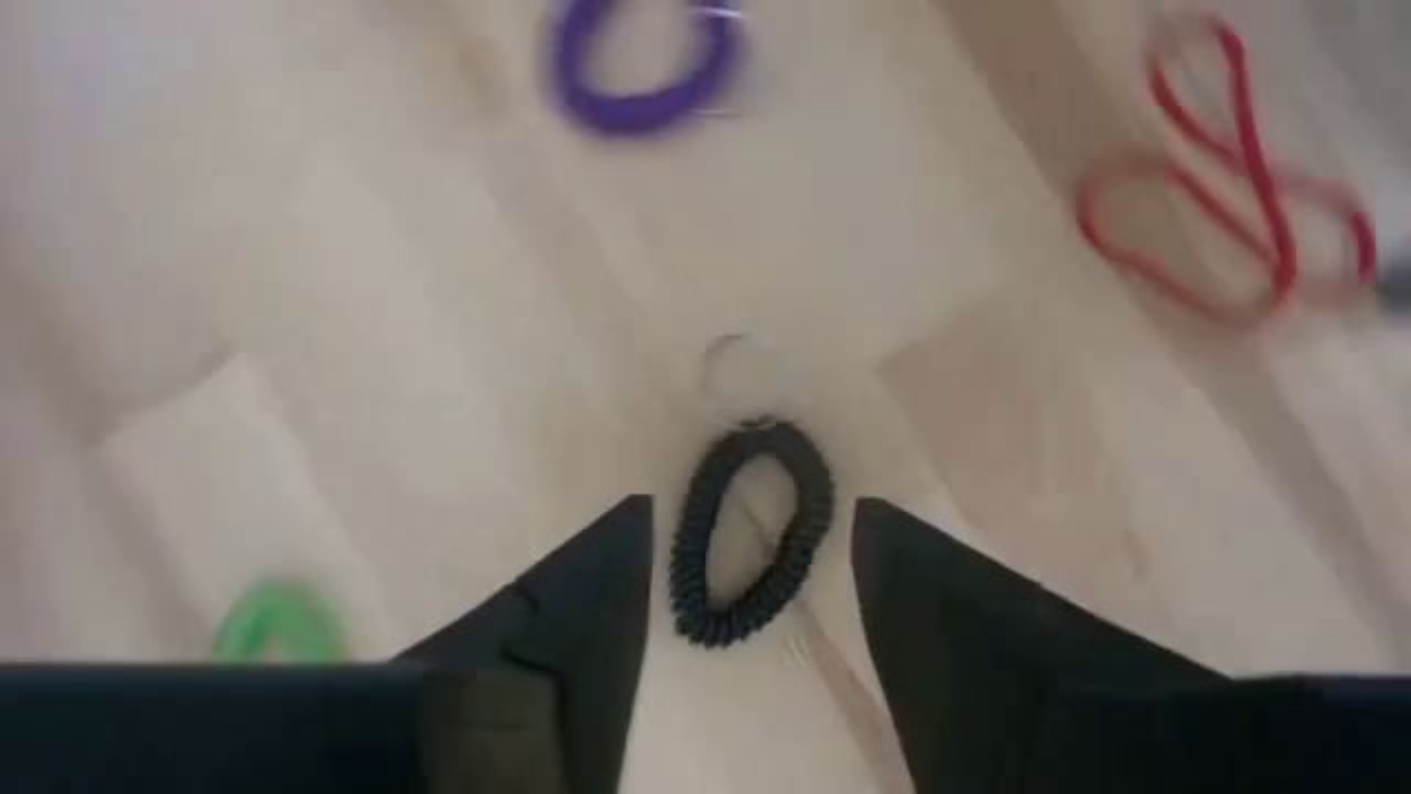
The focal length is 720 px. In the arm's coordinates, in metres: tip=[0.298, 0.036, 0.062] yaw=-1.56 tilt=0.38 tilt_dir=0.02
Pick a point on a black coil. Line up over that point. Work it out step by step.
Black coil: at (713, 625)
Spot straight below the gripper: (743, 480)
Gap right in the picture ~ -0.007 m
Gap up in the picture ~ -0.037 m
Picture right, in the arm's axes = (cos(yaw), sin(yaw)) = (cos(-1.56), sin(-1.56)) = (0.011, -1.000)
Picture up, in the arm's axes = (-sin(yaw), cos(yaw)) = (1.000, 0.011)
Move = gap right * picture right + gap up * picture up = -0.007 * (0.011, -1.000) + (-0.037) * (1.000, 0.011) = (-0.037, 0.007) m
New position = tip + move = (0.298, 0.036) + (-0.037, 0.007) = (0.261, 0.043) m
Length of the move = sqrt((-0.037)**2 + 0.007**2) = 0.038 m
Lined up to begin with (within 0.02 m)? 0.038 >= 0.02, so no
